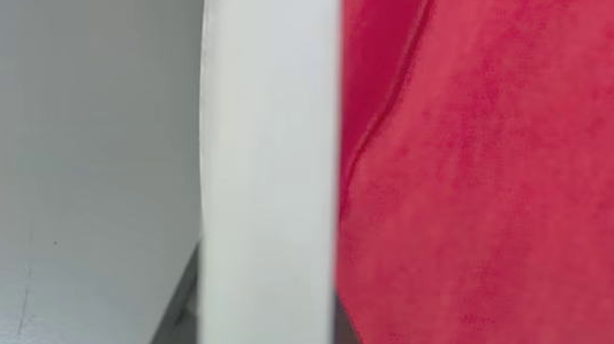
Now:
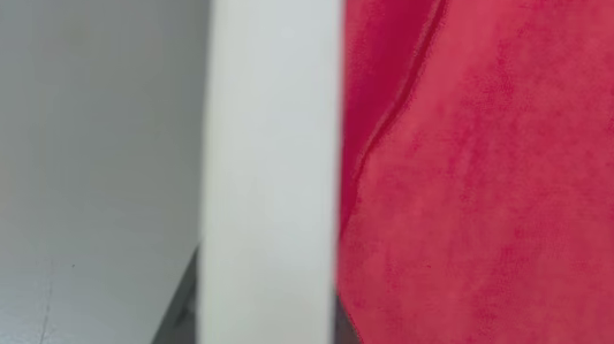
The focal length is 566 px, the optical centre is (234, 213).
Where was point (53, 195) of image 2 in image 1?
[30, 161]
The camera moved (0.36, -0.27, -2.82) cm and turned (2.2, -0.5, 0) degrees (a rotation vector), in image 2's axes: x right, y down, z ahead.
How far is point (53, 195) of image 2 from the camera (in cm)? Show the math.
Match in image 1: (30, 161)
Lens distortion: small
With the camera's turn undone = (30, 161) rotated by (-2.2, 0.5, 0) degrees = (36, 183)
Disparity in x = 36 - 53 = -17 px
Pixels from centre = 36 - 234 = -198 px
Depth = (focal length * move right - pixels from centre * move ahead) / disparity = (566 * 0.36 - (-198) * (-2.82)) / (-17) = (203.76 - 558.36) / (-17) = -354.6 / (-17) = 20.9 cm
